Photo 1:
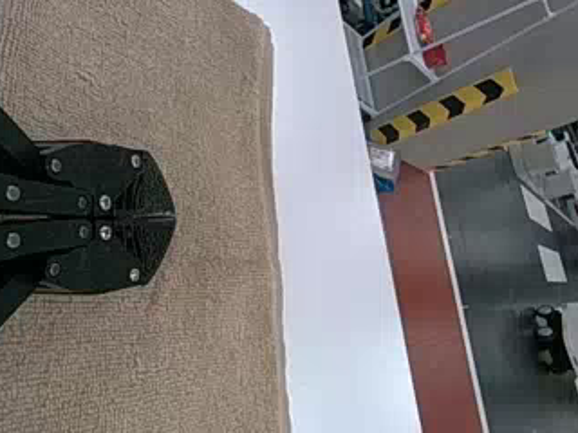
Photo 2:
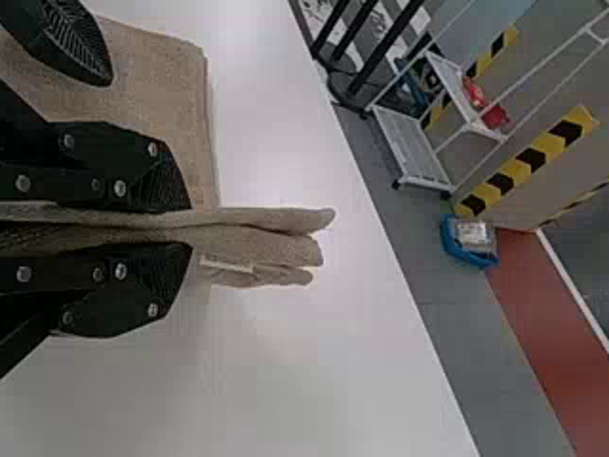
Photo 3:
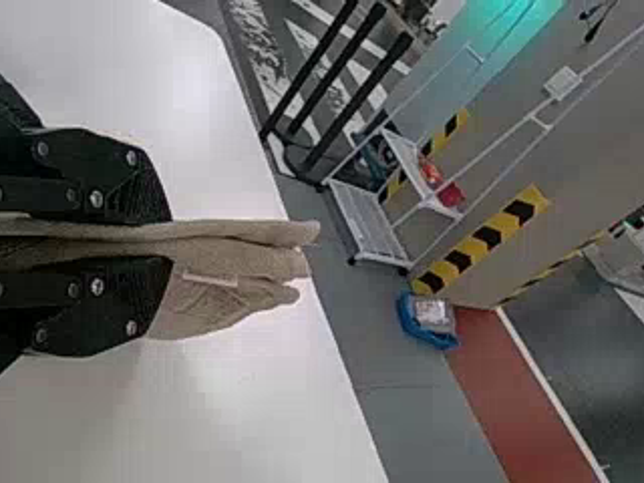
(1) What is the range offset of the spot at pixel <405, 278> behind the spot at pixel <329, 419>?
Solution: 1991 mm.
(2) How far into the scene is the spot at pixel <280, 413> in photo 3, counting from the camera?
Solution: 390 mm.
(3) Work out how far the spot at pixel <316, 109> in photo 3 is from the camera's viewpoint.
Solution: 3210 mm.
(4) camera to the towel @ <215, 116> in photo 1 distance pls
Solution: 287 mm.
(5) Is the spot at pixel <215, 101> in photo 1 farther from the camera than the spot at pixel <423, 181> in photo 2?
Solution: Nope.
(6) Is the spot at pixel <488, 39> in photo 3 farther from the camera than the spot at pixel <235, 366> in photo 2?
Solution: Yep.
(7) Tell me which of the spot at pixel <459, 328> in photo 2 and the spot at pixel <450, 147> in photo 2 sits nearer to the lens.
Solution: The spot at pixel <459, 328> in photo 2.
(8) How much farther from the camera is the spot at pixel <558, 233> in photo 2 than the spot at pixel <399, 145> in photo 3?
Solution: 679 mm.
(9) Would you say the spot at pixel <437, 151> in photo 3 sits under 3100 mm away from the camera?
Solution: Yep.
